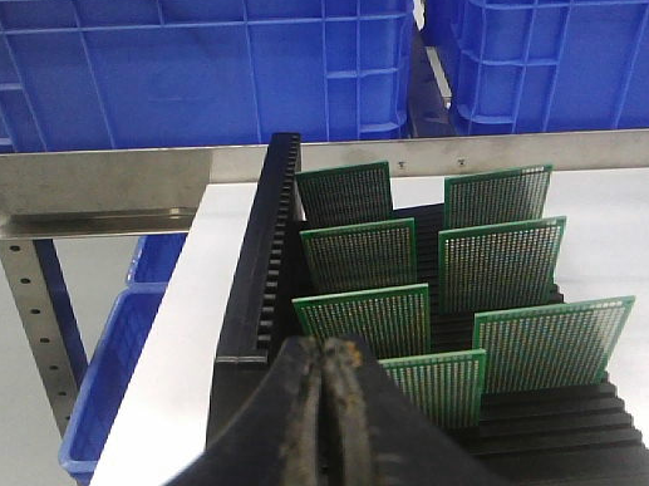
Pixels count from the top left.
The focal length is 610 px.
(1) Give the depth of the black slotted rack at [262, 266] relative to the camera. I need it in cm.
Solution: 28.3 centimetres
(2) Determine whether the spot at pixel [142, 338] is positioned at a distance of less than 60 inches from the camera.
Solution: yes
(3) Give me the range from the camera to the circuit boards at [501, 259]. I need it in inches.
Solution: 12.7 inches
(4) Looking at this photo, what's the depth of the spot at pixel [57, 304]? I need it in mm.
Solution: 812 millimetres
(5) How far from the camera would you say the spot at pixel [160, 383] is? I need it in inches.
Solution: 14.1 inches
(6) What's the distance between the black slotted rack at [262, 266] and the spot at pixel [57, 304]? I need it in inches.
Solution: 24.5 inches
